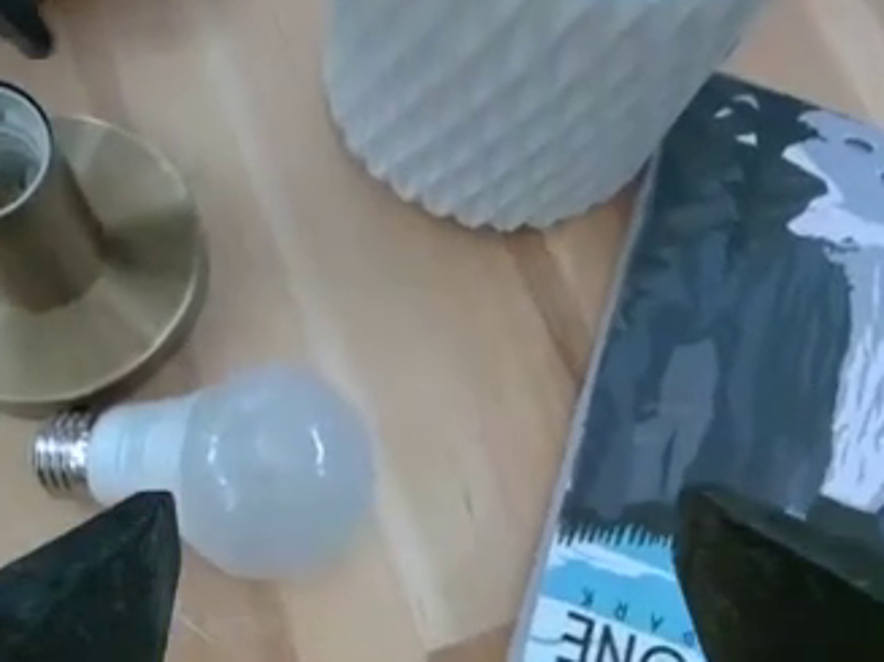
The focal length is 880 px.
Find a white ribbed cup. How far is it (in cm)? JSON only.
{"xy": [552, 31], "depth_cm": 18.9}
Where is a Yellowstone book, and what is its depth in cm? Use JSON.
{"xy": [828, 422], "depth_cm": 27.2}
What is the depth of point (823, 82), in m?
0.316
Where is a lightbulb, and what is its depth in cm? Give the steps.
Location: (244, 460)
Endpoints: (189, 396), (233, 574)
Size in pixels = sqrt((233 - 189)^2 + (574 - 396)^2) = 183 px
Physical size: about 4.9 cm
Distance = focal length * physical size / size in pixels = 880 * 4.9 / 183 = 23.6 cm
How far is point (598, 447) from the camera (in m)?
0.262
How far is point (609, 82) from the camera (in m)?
0.206
